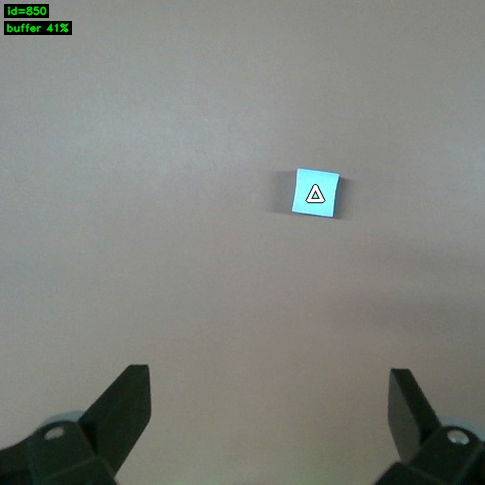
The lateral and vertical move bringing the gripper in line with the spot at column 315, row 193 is 3.8 centimetres to the right and 8.9 centimetres up.
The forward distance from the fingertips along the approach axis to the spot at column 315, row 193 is 42.4 centimetres.
